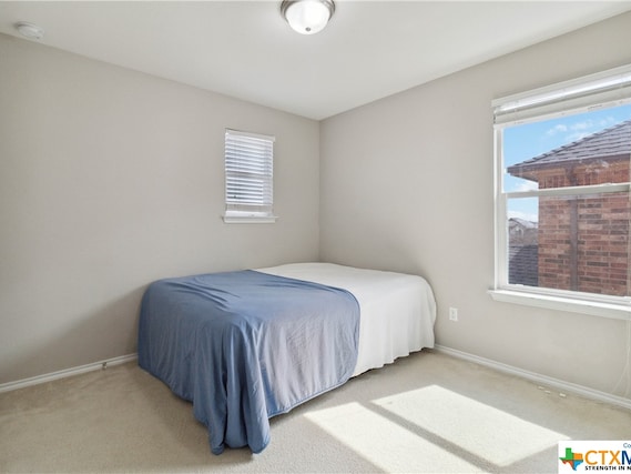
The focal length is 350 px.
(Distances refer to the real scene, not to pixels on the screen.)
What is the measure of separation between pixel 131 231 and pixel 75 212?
0.40m

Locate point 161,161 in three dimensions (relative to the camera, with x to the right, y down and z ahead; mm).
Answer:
(-1310, -641, 2900)

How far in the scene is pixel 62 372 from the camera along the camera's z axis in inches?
95.6

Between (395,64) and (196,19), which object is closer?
(196,19)

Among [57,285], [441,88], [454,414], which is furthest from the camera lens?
[441,88]

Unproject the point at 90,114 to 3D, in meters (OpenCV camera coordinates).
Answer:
(-1.69, -0.91, 2.54)

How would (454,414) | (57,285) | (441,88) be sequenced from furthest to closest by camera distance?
(441,88), (57,285), (454,414)

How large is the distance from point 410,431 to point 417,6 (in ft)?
7.77

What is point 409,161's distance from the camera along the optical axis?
327 centimetres

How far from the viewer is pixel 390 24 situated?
221 cm

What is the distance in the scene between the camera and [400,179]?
3.35m

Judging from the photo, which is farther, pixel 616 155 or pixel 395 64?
pixel 395 64

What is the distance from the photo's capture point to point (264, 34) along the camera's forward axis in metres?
2.29

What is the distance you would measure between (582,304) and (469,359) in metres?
0.92

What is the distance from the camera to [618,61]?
2.16 meters

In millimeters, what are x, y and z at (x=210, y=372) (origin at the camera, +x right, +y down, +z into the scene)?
(-528, 676, 1719)

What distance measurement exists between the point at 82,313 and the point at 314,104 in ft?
9.28

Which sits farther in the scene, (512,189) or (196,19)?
(512,189)

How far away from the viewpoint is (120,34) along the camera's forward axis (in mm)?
2249

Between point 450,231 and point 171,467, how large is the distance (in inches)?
100

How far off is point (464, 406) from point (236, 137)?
9.56 feet

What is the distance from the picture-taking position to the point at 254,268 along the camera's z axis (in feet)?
11.8

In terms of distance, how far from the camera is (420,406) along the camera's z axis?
2126 millimetres
